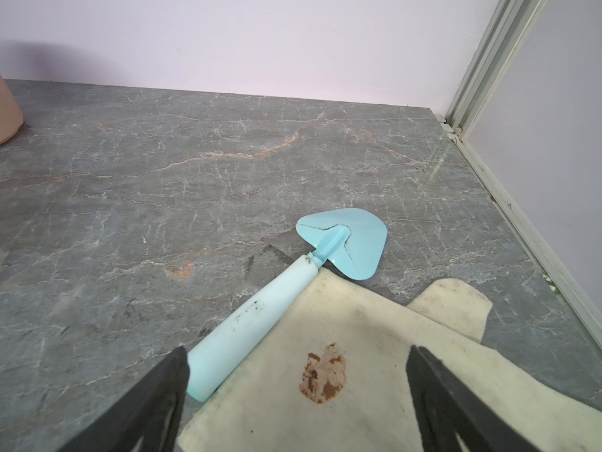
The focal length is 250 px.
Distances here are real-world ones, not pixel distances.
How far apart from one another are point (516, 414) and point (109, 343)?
24.9cm

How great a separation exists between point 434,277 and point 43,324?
11.46 inches

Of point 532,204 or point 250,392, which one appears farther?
point 532,204

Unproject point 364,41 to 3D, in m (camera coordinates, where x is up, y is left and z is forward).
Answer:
(0.236, -0.086, 0.344)

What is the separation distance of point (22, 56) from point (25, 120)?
115 millimetres

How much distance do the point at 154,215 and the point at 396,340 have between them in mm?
227

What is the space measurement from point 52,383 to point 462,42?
0.527 m

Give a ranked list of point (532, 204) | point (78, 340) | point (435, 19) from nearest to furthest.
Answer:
point (78, 340), point (532, 204), point (435, 19)

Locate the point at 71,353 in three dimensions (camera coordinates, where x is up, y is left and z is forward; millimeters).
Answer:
(-76, 147, 162)

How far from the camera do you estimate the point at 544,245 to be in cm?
26.0

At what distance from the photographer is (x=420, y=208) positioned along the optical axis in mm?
267

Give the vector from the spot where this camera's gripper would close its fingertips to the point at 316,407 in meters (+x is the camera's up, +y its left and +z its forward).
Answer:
(-0.048, -0.009, 0.051)

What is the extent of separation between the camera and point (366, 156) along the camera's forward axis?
0.321 m

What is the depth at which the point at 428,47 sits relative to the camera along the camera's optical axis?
349 millimetres

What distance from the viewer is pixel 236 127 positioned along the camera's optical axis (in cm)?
34.6

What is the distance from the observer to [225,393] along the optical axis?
0.144 metres

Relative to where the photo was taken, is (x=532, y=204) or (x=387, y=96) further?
(x=387, y=96)

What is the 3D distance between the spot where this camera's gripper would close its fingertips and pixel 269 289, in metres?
0.077

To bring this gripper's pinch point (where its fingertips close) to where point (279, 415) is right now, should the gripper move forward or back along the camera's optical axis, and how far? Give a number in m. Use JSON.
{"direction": "forward", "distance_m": 0.046}

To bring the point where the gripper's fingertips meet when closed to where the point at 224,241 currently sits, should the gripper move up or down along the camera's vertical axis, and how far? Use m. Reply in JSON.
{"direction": "up", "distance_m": 0.036}

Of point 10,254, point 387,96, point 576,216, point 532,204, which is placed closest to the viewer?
point 10,254

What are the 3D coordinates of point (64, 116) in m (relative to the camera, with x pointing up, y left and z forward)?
(0.137, 0.320, 0.333)

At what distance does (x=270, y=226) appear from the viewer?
0.238 meters

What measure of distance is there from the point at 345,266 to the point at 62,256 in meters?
0.229

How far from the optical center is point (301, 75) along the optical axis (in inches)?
14.65

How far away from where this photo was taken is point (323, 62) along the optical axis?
0.361 meters
